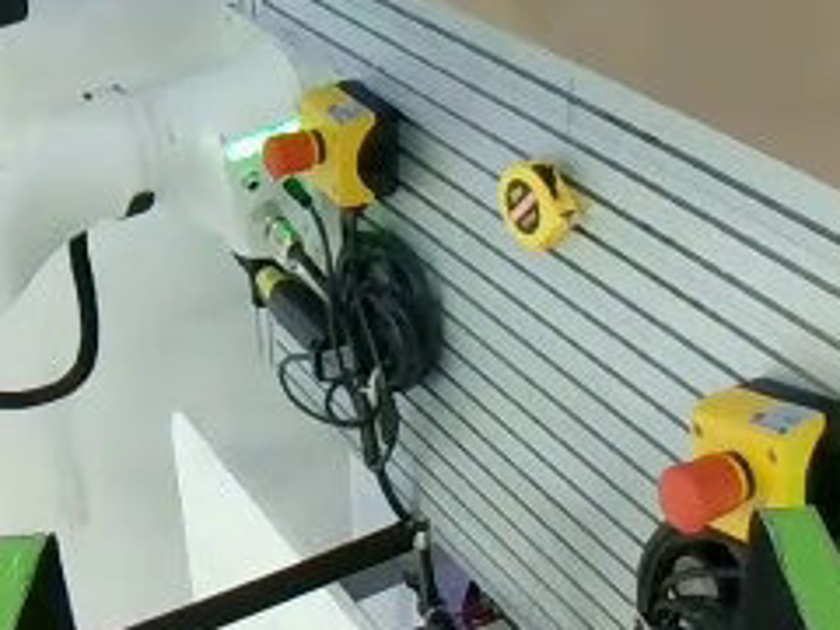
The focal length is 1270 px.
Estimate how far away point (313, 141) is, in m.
1.028
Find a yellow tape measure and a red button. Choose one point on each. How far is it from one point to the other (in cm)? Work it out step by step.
Yellow tape measure: at (537, 197), depth ~ 85.1 cm
Red button: at (701, 491), depth ~ 65.0 cm
Offset in the image plane ~ 16.9 cm
Depth offset = 85.1 - 65.0 = 20.1 cm
Distance = sqrt(offset in the image plane**2 + depth offset**2) = sqrt(16.9**2 + 20.1**2) = 26.3 cm
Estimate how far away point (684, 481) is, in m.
0.656
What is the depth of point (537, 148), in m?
0.876
